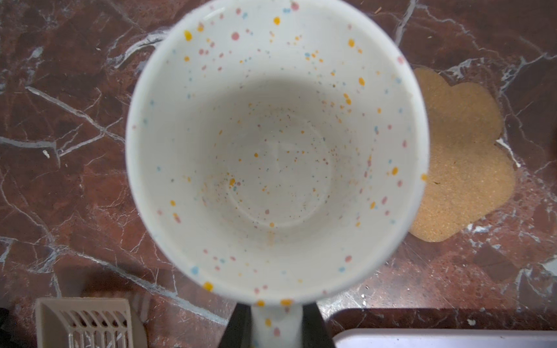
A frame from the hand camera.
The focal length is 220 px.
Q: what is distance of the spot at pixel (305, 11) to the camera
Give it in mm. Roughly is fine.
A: 70 millimetres.
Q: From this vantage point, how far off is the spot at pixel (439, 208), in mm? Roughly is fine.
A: 175 millimetres.
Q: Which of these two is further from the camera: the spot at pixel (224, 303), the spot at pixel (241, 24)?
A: The spot at pixel (224, 303).
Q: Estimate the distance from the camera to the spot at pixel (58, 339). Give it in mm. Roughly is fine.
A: 200 millimetres.
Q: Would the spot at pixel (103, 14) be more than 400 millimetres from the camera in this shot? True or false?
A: False.
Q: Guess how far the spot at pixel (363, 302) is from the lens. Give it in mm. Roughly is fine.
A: 187 millimetres.
